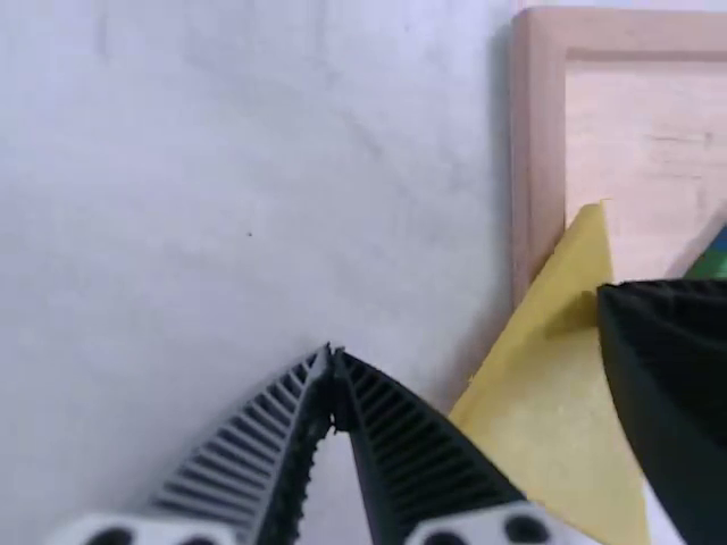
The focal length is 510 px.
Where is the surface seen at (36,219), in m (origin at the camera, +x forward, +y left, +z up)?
(0.108, 0.068, 0.011)

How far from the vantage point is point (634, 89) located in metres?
0.14

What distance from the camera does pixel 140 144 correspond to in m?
0.11

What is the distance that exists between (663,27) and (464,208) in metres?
0.07

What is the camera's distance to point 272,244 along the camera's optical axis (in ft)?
0.39

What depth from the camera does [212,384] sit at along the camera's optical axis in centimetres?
11.9

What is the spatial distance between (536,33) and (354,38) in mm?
44

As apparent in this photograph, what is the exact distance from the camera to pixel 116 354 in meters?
0.11

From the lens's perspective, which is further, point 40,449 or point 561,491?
point 561,491

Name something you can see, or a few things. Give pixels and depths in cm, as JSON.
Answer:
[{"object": "table", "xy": [228, 170], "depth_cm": 11.5}]

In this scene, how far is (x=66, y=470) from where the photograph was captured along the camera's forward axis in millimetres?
114

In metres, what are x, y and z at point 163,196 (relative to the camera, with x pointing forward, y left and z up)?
(0.113, 0.044, 0.017)

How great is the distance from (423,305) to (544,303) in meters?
0.03

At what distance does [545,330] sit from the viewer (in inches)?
5.02

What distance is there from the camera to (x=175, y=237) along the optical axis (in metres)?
0.11

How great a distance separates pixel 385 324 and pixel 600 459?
0.07 metres

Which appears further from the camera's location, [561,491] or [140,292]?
[561,491]
